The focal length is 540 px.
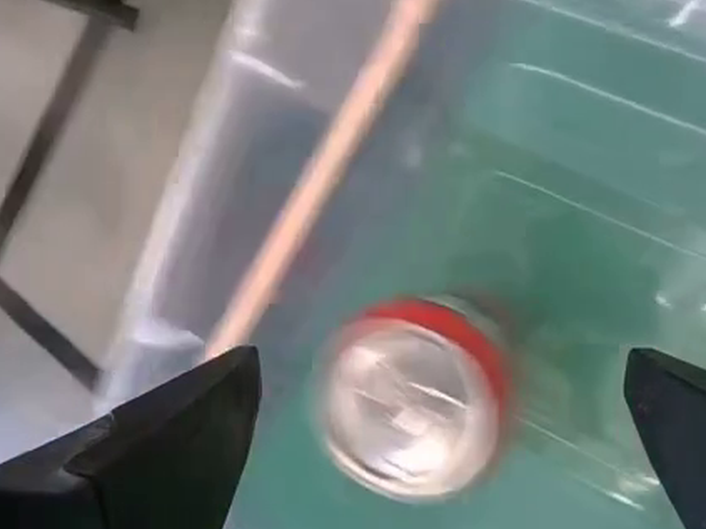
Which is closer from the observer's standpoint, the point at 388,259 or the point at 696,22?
the point at 696,22

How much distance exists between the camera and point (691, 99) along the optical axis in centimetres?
22.0

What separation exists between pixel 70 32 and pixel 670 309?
1.339 meters

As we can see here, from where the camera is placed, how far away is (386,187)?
0.926 ft

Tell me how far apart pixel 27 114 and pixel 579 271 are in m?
1.401

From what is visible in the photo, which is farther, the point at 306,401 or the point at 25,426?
the point at 25,426

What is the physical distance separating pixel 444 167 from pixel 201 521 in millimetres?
215

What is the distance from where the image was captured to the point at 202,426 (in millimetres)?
82

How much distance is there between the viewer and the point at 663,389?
0.089 meters

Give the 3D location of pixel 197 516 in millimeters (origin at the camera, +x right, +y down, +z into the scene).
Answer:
(-23, 37, 81)

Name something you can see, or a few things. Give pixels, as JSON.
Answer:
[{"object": "binned red can", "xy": [409, 394]}]

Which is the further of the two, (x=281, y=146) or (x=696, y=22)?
(x=281, y=146)

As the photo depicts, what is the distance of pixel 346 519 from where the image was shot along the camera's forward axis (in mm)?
300

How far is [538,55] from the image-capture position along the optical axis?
0.809 ft

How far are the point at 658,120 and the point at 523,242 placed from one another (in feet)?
0.257

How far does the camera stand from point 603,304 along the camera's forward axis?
0.238 m

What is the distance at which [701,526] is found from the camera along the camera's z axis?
80 mm

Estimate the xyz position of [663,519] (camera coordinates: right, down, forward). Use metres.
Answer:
(0.139, 0.114, 0.227)
